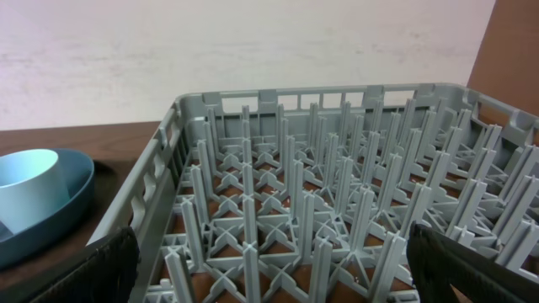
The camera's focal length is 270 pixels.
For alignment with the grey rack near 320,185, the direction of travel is right.
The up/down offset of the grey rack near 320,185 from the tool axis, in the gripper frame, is 13.3 cm down.
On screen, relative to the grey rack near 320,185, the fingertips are lower.
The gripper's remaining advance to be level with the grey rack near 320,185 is 25.8 cm.
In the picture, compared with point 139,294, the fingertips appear higher.
